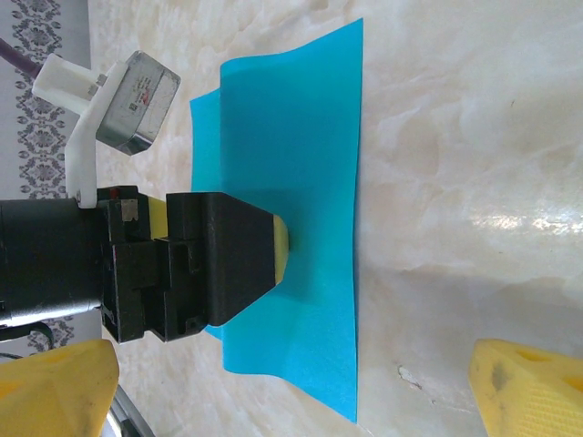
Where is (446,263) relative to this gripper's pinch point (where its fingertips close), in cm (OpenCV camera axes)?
(6.0, -1.9, 4.5)

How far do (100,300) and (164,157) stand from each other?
0.231 m

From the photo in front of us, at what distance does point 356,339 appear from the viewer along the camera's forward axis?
17.6 centimetres

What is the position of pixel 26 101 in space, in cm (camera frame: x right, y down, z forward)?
(-45.6, -20.9, 61.1)

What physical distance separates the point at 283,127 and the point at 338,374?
0.141m

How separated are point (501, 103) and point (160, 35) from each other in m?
0.346

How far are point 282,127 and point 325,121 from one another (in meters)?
0.036

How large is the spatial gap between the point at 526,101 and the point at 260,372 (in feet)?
0.695

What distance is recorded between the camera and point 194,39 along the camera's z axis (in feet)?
0.986

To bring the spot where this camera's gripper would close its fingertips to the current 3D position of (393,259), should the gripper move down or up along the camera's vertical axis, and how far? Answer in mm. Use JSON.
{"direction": "up", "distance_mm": 19}

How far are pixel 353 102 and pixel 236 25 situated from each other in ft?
0.427

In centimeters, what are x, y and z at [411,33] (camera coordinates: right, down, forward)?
(4.9, -7.8, 14.6)

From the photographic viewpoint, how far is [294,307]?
212 mm

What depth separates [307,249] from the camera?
0.660ft

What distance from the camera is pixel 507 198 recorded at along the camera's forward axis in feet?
0.396

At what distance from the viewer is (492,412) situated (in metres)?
0.085

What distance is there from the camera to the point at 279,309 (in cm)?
22.3

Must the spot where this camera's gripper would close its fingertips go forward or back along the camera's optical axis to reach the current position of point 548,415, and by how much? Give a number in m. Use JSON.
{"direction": "back", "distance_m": 0.026}

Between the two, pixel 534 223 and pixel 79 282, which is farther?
pixel 79 282

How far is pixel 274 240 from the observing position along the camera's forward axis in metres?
0.175

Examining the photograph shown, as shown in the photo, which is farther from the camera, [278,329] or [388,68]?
[278,329]

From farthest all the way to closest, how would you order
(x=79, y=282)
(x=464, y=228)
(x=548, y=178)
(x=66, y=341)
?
(x=66, y=341), (x=79, y=282), (x=464, y=228), (x=548, y=178)

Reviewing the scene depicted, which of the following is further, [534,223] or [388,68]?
[388,68]

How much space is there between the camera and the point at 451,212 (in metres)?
0.136

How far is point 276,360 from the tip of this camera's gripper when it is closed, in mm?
145

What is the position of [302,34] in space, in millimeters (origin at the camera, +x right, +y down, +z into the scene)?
(6, -104, 196)

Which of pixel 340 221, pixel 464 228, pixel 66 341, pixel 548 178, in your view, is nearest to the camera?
pixel 548 178
